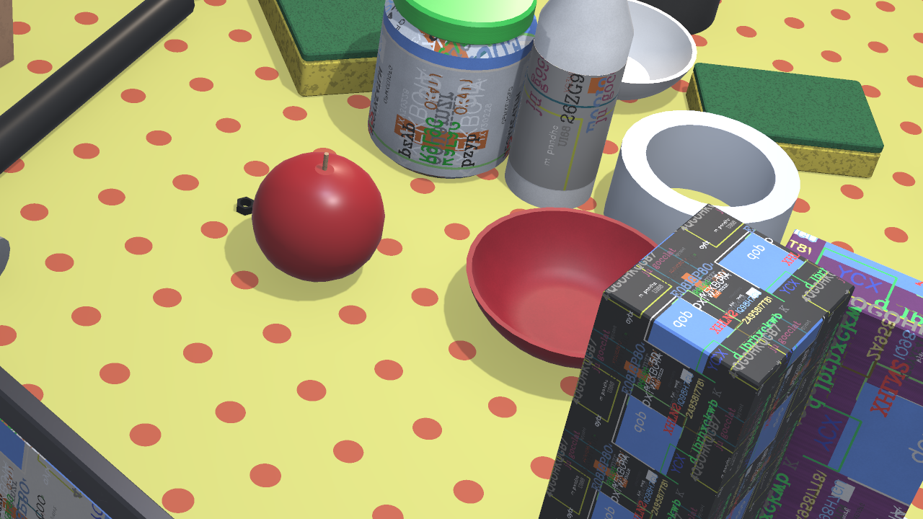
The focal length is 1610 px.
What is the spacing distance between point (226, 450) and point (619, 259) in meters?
0.25

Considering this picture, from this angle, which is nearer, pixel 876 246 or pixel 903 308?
pixel 903 308

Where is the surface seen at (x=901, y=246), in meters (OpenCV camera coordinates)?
(0.266, -0.008, 0.974)

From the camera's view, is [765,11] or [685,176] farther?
[765,11]

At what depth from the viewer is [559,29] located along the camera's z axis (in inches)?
34.53

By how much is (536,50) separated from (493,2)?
37mm

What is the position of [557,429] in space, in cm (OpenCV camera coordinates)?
(4.9, 8.6, 81.3)

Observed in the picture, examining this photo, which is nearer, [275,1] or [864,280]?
[864,280]

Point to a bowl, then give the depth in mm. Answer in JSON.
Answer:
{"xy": [550, 277], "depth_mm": 894}

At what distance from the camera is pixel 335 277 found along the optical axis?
848mm

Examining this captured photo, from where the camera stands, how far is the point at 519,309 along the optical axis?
87.0 cm

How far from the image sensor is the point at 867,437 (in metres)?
0.69

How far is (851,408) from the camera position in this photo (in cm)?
68.7

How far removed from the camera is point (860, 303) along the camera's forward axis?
0.66 metres

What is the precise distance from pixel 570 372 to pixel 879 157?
0.29m

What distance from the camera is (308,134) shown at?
38.04 inches

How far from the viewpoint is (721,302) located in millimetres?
612

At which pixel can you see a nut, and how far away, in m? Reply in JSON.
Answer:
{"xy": [244, 203], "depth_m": 0.905}

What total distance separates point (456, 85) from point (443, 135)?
3.6cm
